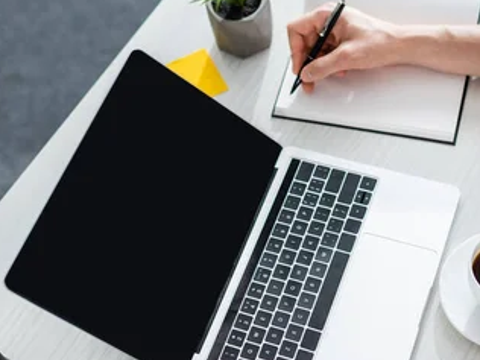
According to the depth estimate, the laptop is 131cm from the camera.
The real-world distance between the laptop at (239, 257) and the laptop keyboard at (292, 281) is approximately 6cm.
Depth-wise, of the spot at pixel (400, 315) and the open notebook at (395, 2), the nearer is the spot at pixel (400, 315).
